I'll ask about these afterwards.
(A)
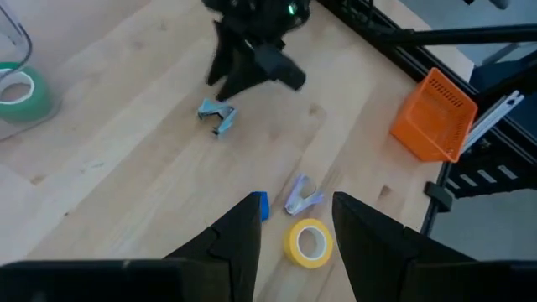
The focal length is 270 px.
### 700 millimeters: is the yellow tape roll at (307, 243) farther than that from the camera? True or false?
False

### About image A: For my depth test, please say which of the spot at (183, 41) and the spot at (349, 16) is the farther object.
The spot at (349, 16)

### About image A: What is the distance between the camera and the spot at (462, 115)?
508 millimeters

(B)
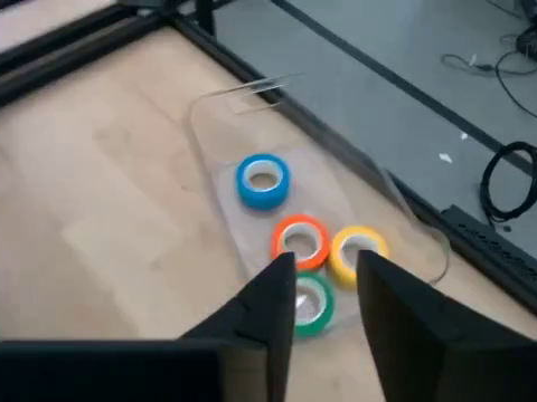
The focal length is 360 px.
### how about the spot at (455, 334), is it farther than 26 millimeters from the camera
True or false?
True

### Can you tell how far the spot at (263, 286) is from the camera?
80 millimeters

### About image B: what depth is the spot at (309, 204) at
432 millimeters

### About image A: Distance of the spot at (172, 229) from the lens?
329 millimeters

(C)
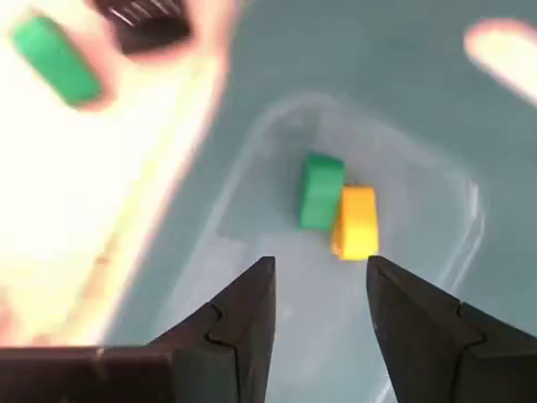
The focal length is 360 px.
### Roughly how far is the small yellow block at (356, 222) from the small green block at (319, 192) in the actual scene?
24 millimeters

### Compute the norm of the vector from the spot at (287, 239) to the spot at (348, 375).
97 millimeters

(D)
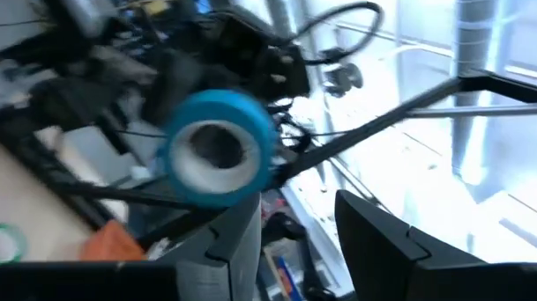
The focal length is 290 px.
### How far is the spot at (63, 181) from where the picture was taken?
550 millimeters

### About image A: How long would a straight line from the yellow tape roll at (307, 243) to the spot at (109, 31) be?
410 millimeters

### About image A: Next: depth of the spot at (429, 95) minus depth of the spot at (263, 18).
242 millimeters

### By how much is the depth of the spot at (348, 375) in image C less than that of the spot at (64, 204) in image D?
340 millimeters

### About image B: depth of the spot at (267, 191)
404 millimeters

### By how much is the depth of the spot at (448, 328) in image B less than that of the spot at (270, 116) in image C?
131 millimeters

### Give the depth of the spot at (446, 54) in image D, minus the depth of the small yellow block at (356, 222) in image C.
2268 millimeters

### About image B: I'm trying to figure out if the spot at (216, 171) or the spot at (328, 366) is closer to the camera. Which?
The spot at (328, 366)

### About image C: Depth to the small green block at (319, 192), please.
176 millimeters

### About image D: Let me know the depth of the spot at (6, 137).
479 millimeters

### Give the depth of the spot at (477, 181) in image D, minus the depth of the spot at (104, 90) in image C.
2284 millimeters

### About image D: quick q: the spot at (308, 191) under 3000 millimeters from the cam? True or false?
False

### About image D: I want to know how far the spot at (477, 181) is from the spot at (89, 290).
3065 millimeters

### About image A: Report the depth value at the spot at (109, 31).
383 millimeters

